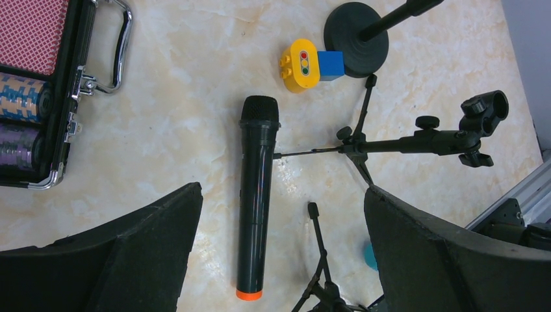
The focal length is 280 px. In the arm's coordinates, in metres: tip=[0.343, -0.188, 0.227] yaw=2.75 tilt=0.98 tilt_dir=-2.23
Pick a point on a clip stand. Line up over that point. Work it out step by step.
Clip stand: at (331, 295)
Where the gripper would land: (216, 181)
Offset right in the picture ~ 0.125 m
Offset up in the picture ~ -0.132 m
Picture right, in the arm's axes = (cos(yaw), sin(yaw)) = (cos(2.75), sin(2.75)) = (-0.924, 0.382)
Picture up, in the arm's axes = (-sin(yaw), cos(yaw)) = (-0.382, -0.924)
Move = offset right * picture right + offset up * picture up = 0.125 * (-0.924, 0.382) + (-0.132) * (-0.382, -0.924) = (-0.065, 0.170) m
Target = tip + move = (0.343, -0.188) + (-0.065, 0.170) = (0.278, -0.018) m
Distance to move = sqrt((-0.065)**2 + 0.170**2) = 0.182 m
Lined up before moving (within 0.02 m)? 0.182 >= 0.02, so no
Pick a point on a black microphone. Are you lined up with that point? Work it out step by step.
Black microphone: at (258, 123)
Where the gripper would land: (216, 181)
Offset right in the picture ~ 0.038 m
Offset up in the picture ~ 0.067 m
Picture right, in the arm's axes = (cos(yaw), sin(yaw)) = (cos(2.75), sin(2.75)) = (-0.924, 0.382)
Picture up, in the arm's axes = (-sin(yaw), cos(yaw)) = (-0.382, -0.924)
Move = offset right * picture right + offset up * picture up = 0.038 * (-0.924, 0.382) + 0.067 * (-0.382, -0.924) = (-0.061, -0.047) m
Target = tip + move = (0.343, -0.188) + (-0.061, -0.047) = (0.282, -0.235) m
Distance to move = sqrt((-0.061)**2 + (-0.047)**2) = 0.077 m
Lined up (within 0.02 m)? 0.077 >= 0.02, so no
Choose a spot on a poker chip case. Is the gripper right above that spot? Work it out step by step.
Poker chip case: at (47, 27)
Where the gripper would land: (216, 181)
Offset right in the picture ~ -0.165 m
Offset up in the picture ~ 0.146 m
Picture right, in the arm's axes = (cos(yaw), sin(yaw)) = (cos(2.75), sin(2.75)) = (-0.924, 0.382)
Picture up, in the arm's axes = (-sin(yaw), cos(yaw)) = (-0.382, -0.924)
Move = offset right * picture right + offset up * picture up = -0.165 * (-0.924, 0.382) + 0.146 * (-0.382, -0.924) = (0.097, -0.198) m
Target = tip + move = (0.343, -0.188) + (0.097, -0.198) = (0.440, -0.386) m
Distance to move = sqrt(0.097**2 + (-0.198)**2) = 0.220 m
Lined up (within 0.02 m)? 0.220 >= 0.02, so no
